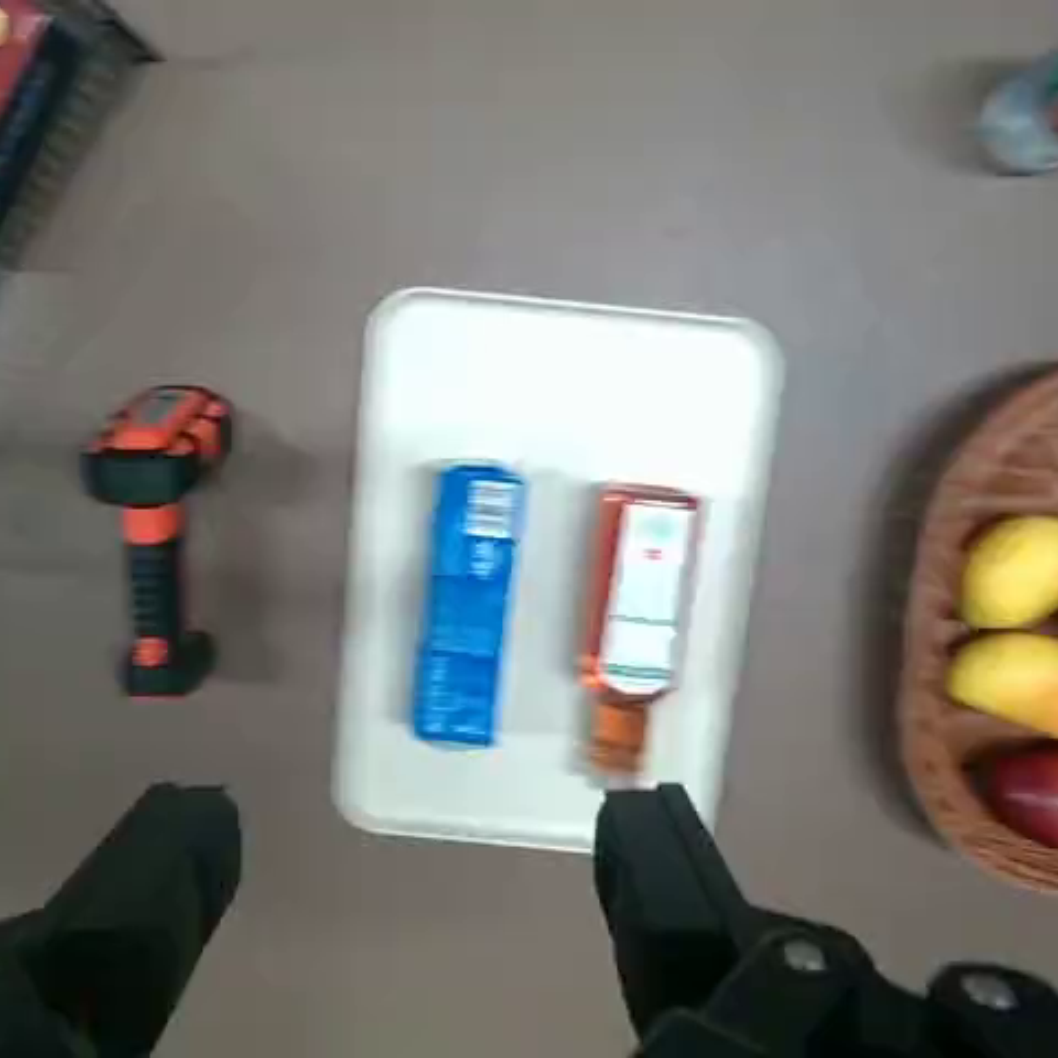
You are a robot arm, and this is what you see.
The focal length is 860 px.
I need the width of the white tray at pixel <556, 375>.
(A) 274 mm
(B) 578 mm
(A) 274 mm
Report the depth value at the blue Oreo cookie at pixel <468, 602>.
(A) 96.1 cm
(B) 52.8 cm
(B) 52.8 cm
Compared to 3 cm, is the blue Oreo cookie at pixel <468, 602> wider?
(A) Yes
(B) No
(A) Yes
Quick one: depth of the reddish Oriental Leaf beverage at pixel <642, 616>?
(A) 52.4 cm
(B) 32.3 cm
(A) 52.4 cm
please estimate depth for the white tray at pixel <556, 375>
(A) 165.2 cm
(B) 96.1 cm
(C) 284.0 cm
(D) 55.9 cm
(D) 55.9 cm
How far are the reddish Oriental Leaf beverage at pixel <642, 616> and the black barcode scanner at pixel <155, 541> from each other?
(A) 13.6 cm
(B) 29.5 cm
(B) 29.5 cm
